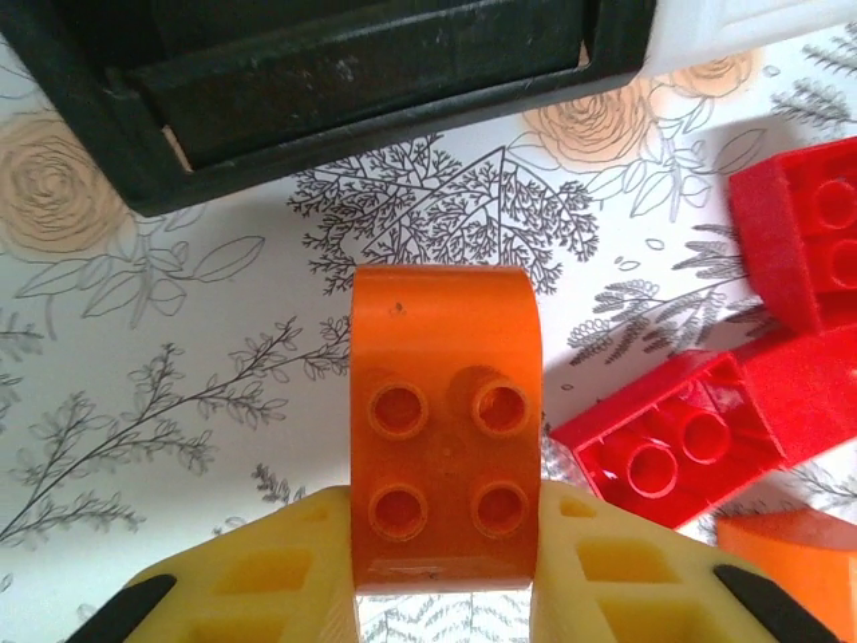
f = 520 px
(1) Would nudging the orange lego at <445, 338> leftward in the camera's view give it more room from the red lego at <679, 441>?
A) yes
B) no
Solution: A
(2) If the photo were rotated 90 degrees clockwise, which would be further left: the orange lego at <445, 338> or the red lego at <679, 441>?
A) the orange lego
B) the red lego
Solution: B
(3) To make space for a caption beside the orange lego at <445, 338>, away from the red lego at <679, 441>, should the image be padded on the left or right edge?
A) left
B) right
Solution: A
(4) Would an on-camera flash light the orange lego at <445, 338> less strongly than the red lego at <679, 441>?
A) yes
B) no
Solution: B
